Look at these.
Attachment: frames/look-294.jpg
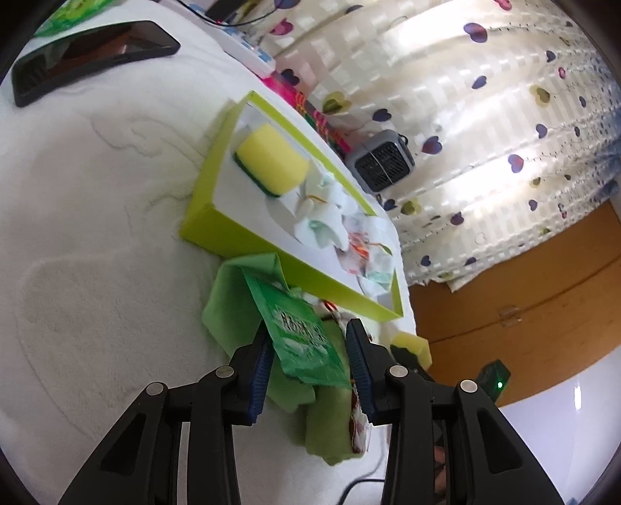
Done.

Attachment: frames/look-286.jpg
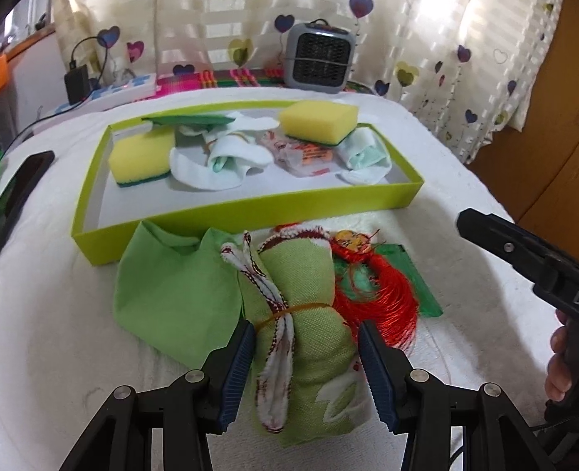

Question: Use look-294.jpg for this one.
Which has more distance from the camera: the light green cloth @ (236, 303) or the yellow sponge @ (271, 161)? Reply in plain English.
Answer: Of the two, the yellow sponge @ (271, 161) and the light green cloth @ (236, 303), the farther is the yellow sponge.

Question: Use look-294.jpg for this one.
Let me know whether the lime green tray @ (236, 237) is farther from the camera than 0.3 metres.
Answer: no

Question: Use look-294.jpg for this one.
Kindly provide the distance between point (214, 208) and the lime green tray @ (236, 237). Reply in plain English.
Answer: The 3D distance between point (214, 208) and the lime green tray @ (236, 237) comes to 0.02 metres.

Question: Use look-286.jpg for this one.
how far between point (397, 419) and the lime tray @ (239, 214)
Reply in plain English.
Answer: Measured in 3D, the distance from point (397, 419) to the lime tray @ (239, 214) is 0.14 metres.

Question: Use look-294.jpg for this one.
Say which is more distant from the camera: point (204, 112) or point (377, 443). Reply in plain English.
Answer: Given point (204, 112) and point (377, 443), the farther one from the lens is point (377, 443).

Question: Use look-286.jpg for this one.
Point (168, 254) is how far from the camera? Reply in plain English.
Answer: Point (168, 254) appears at a camera distance of 0.14 metres.

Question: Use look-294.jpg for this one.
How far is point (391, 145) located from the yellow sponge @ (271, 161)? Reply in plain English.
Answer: Point (391, 145) and the yellow sponge @ (271, 161) sit about 0.34 metres from each other.

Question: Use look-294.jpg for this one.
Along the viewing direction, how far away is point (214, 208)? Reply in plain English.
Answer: The camera is separated from point (214, 208) by 0.10 metres.

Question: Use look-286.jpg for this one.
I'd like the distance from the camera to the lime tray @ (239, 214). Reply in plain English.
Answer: The camera sees the lime tray @ (239, 214) at a depth of 0.16 metres.

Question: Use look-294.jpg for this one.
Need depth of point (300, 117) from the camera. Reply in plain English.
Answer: Seen from the camera, point (300, 117) lies at a depth of 0.35 metres.

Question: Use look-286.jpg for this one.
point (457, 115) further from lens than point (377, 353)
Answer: yes

